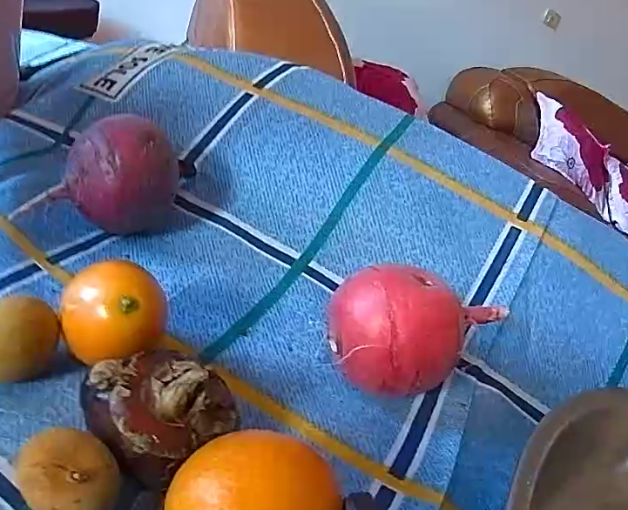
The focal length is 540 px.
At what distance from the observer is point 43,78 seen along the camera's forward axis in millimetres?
333

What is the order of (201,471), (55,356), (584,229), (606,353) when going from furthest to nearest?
1. (584,229)
2. (606,353)
3. (55,356)
4. (201,471)

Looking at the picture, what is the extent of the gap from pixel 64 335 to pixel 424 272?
0.127 m

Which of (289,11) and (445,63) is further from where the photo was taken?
(445,63)

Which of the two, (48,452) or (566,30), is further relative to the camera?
(566,30)

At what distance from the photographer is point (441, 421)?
0.642ft

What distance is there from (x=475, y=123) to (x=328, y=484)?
239.4cm

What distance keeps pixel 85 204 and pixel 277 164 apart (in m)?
0.098

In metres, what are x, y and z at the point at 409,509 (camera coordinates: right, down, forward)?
(0.032, 0.079, 0.155)

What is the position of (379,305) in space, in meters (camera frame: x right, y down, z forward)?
(0.022, 0.016, 0.176)

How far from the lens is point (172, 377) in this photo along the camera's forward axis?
0.138 m

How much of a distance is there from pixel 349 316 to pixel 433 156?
12.9 cm

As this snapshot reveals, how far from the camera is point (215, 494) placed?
3.68 inches

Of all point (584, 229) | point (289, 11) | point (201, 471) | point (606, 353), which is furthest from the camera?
point (289, 11)

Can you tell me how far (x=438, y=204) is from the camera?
0.259 meters

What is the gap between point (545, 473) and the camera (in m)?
0.153

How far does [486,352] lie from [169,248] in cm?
14.9

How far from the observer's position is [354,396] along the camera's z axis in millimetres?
195

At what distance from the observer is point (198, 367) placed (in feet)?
0.461

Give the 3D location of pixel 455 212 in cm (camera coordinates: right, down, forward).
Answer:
(6.9, -2.2, 25.8)

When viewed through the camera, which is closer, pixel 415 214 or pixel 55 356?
pixel 55 356

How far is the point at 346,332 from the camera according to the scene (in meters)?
0.181

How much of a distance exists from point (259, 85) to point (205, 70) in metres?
0.034
